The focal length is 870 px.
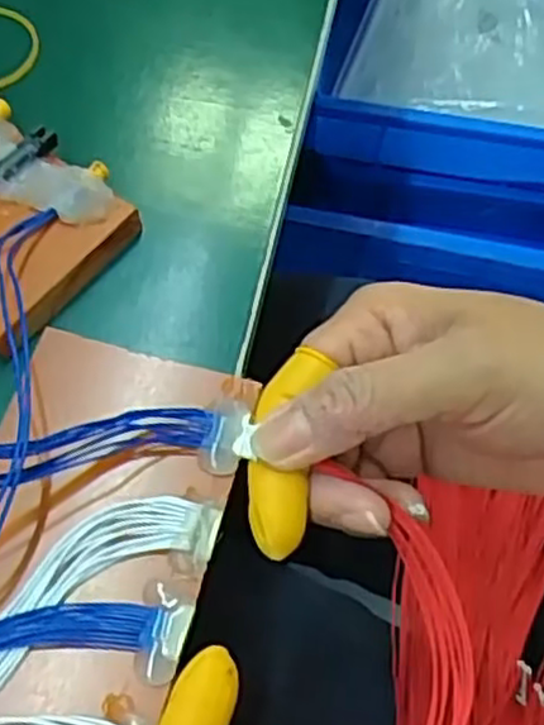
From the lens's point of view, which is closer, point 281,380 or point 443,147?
point 281,380

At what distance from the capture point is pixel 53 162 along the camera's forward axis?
0.31 metres

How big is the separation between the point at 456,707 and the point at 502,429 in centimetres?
8.3

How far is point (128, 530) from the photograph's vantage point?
248 millimetres

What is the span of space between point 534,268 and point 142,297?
46.1 cm

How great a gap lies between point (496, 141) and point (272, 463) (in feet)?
1.69

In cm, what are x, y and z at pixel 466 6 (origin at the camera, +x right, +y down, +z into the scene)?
(16.4, -30.0, 75.2)

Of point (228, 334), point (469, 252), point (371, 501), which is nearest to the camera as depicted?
point (371, 501)

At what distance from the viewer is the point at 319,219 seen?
691 millimetres

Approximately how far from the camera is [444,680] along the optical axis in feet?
0.86

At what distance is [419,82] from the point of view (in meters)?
0.74

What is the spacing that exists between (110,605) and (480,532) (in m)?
0.20

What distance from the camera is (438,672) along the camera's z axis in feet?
0.86

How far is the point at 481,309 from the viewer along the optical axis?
271 mm

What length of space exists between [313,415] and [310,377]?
0.02 metres

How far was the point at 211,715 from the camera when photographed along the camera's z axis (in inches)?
8.74

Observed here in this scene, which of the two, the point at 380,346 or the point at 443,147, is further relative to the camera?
the point at 443,147

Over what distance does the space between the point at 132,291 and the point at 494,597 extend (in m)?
0.21

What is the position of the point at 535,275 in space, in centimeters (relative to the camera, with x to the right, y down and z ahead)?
(20.7, -6.8, 69.5)

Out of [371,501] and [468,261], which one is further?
[468,261]

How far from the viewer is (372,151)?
0.73m

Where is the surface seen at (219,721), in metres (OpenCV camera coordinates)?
(-0.013, 0.092, 0.222)

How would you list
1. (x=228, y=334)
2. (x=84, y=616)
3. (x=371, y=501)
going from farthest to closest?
(x=228, y=334), (x=371, y=501), (x=84, y=616)
